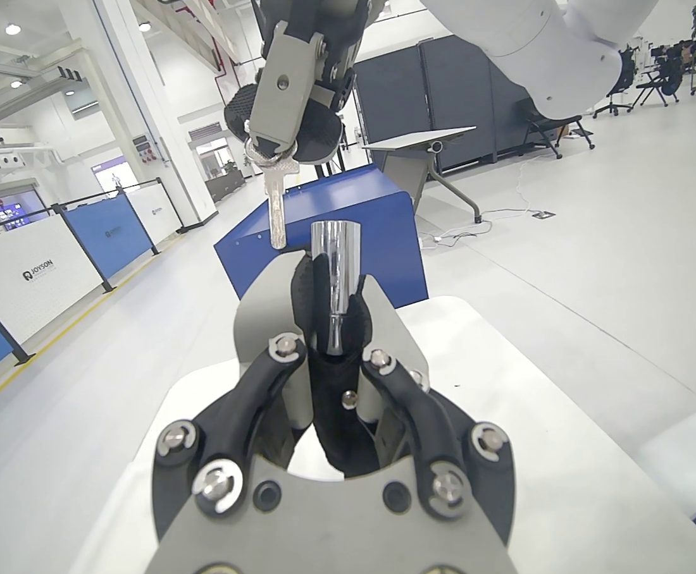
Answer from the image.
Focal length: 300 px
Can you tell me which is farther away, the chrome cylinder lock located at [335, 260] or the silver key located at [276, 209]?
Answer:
The silver key.
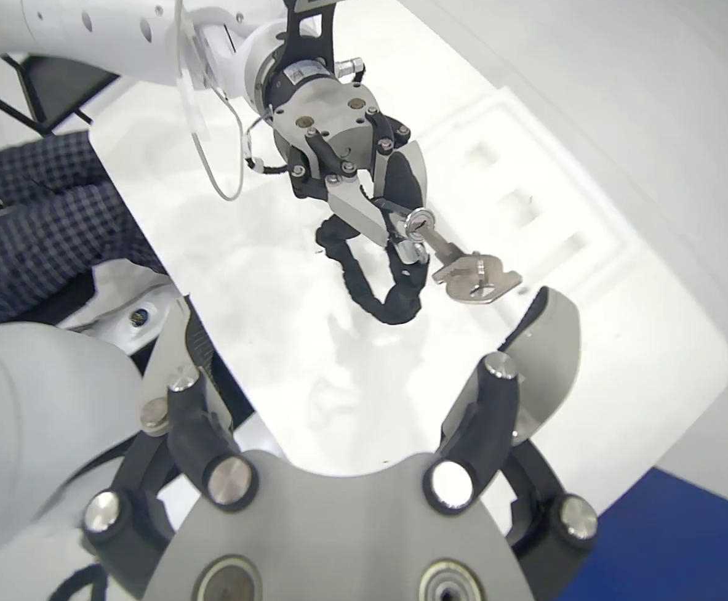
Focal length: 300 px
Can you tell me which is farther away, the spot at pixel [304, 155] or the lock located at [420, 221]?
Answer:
The spot at pixel [304, 155].
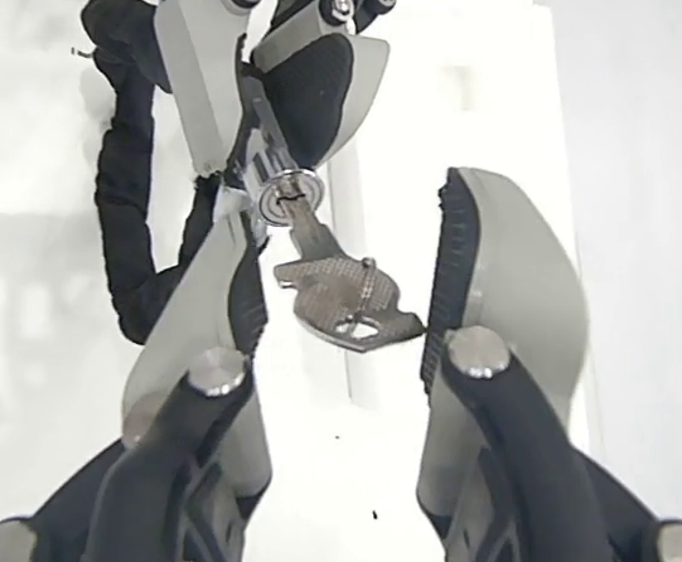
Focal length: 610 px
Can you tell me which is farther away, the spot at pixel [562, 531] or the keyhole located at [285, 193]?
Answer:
The keyhole located at [285, 193].
